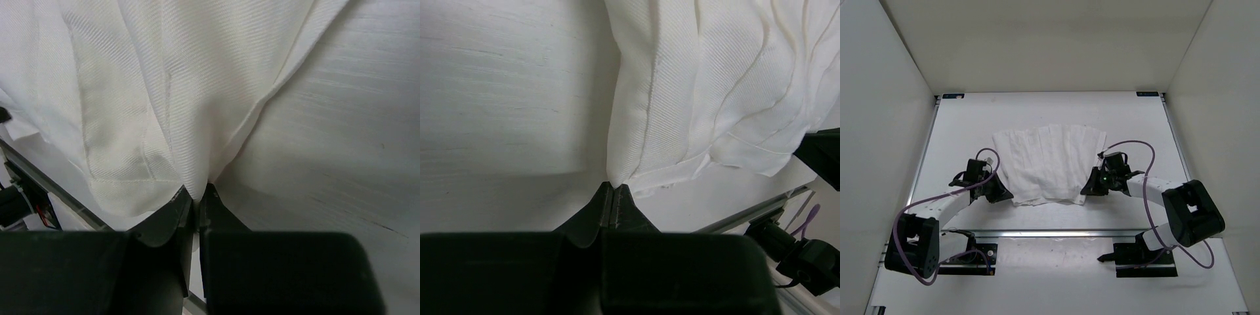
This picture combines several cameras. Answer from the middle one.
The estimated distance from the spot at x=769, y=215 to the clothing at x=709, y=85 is 18.9 in.
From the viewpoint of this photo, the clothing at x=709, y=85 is 6.1 in away.
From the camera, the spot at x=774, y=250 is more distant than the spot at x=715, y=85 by 13.1 in.
